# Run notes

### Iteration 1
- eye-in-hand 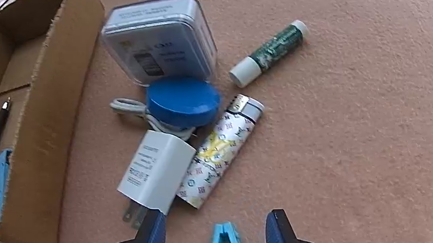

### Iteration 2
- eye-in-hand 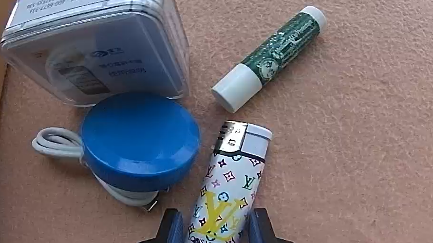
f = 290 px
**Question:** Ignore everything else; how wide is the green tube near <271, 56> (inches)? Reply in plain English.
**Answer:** About 0.6 inches, judging by the image.

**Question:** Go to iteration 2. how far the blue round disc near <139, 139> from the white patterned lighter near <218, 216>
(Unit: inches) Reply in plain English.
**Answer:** That's roughly 1.7 inches.

